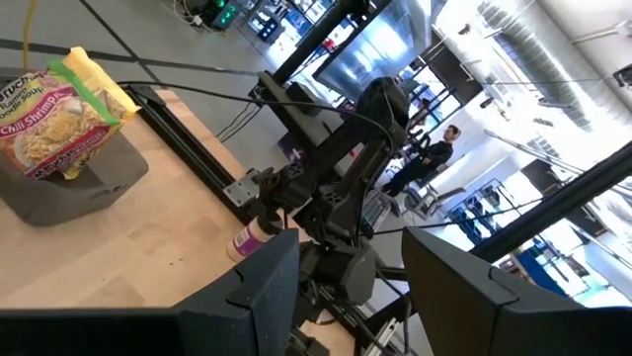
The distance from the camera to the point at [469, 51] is 4587 mm.
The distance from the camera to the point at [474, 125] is 4743 mm.
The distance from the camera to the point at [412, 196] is 4664 mm.
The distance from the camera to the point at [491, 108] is 4677 mm.
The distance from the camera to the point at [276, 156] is 3264 mm.
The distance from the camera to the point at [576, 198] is 547 mm.
